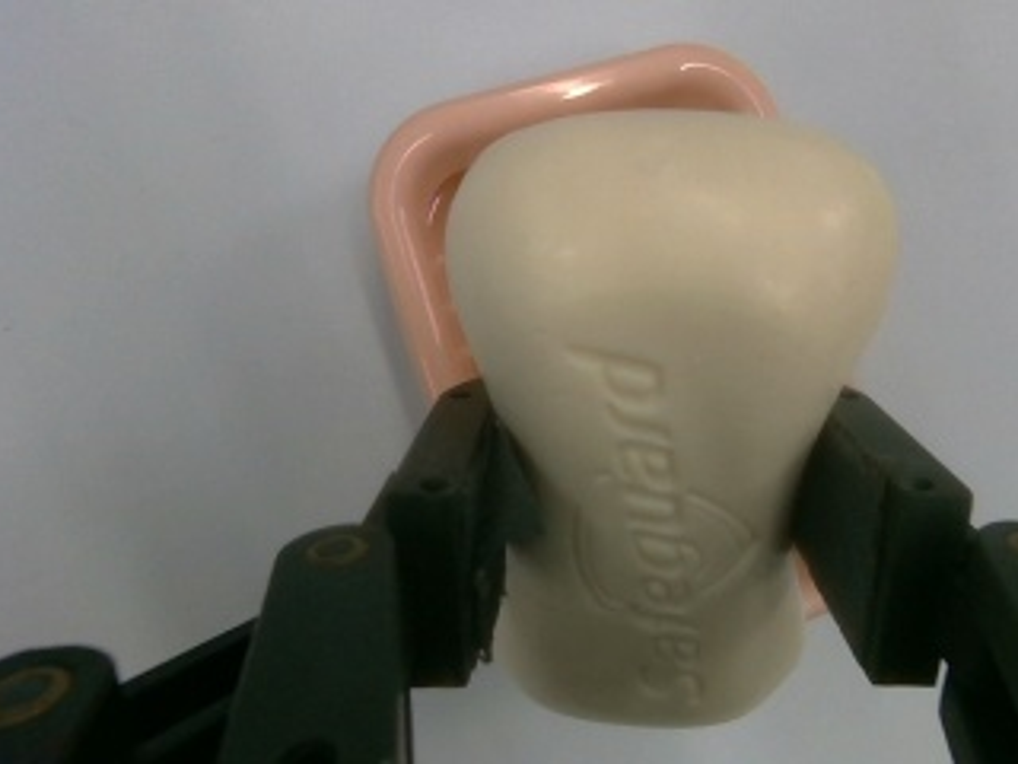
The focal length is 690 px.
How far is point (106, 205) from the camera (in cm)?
15.4
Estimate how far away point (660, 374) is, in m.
0.078
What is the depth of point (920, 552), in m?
0.072
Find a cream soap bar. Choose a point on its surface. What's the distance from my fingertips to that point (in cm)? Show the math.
Where the fingertips would meet: at (638, 421), depth ~ 11.2 cm
Cream soap bar: at (672, 237), depth ~ 7.4 cm
Forward = object depth - fingertip depth = 7.4 - 11.2 = -3.8 cm
Right of the fingertips ~ 0.1 cm
Down from the fingertips ~ -2.2 cm
Distance = sqrt(forward**2 + right**2 + down**2) = sqrt((-3.8)**2 + 0.1**2 + (-2.2)**2) = 4.4 cm
